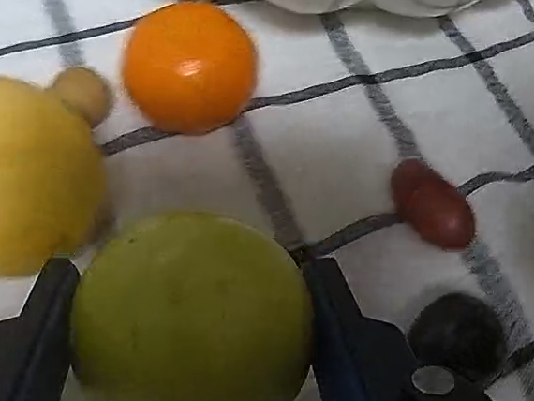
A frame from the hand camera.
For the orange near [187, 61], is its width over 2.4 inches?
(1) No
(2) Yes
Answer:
(1) No
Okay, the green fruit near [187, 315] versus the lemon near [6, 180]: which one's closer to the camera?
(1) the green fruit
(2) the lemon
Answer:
(1) the green fruit
